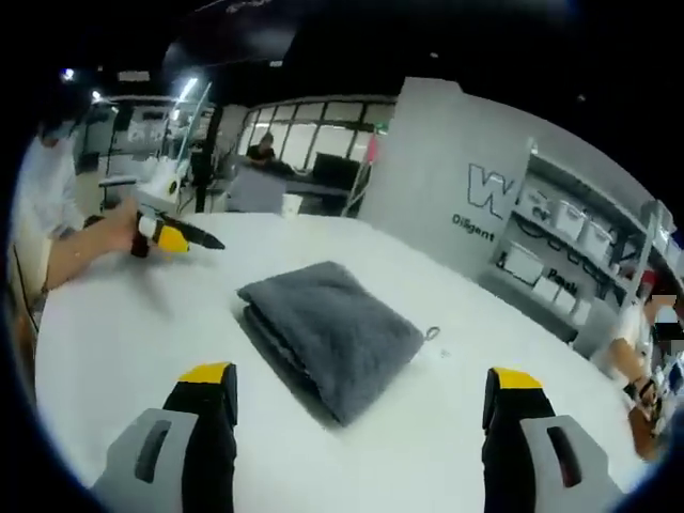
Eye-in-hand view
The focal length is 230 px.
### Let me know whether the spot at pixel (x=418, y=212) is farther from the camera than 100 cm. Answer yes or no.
Yes.

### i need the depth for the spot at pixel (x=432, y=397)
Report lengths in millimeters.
Around 266 mm.

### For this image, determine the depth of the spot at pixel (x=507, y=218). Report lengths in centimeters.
Estimated at 153.6 cm.

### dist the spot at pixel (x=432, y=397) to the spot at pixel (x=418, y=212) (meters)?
That's roughly 2.537 m.

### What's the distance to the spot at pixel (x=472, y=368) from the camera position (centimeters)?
The spot at pixel (x=472, y=368) sits about 34.7 cm away.

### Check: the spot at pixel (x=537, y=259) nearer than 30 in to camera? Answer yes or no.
No.

